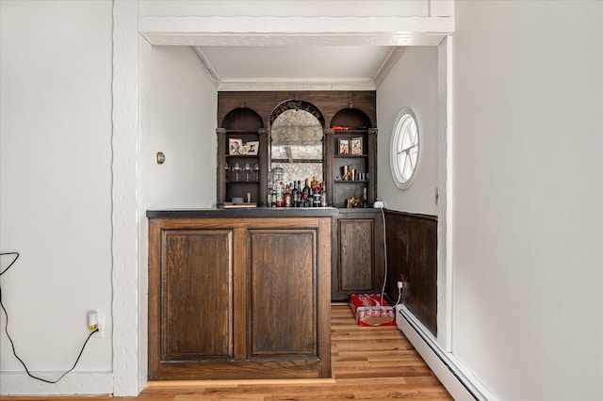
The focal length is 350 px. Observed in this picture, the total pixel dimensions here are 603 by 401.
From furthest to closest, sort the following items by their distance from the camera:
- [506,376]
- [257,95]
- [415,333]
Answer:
1. [257,95]
2. [415,333]
3. [506,376]

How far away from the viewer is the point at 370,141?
169 inches

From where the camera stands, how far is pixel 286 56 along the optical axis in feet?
11.4

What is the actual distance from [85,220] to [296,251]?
1303 millimetres

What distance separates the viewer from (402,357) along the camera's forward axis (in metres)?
2.61

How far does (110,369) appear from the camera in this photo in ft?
6.90

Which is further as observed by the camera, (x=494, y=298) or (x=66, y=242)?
(x=66, y=242)

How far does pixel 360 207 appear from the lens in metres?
4.34

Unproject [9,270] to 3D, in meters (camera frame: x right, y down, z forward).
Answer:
(-1.77, 0.43, 2.10)

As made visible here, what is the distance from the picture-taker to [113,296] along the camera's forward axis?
208 centimetres

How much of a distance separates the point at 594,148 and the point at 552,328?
2.26 feet

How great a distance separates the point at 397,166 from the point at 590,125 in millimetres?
2452

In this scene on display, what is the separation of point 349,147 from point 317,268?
8.07ft

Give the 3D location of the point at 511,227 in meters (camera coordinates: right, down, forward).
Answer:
(0.96, 0.12, 1.59)

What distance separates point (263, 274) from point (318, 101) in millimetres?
2693

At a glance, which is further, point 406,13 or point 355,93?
point 355,93

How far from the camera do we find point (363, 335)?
3035 millimetres

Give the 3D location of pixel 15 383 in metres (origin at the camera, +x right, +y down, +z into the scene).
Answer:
(-1.72, 1.10, 2.08)

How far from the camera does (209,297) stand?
2.20 m

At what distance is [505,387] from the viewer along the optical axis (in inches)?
64.5

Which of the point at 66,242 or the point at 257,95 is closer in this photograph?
the point at 66,242

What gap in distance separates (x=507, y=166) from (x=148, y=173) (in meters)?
2.04

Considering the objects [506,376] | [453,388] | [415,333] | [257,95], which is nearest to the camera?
[506,376]
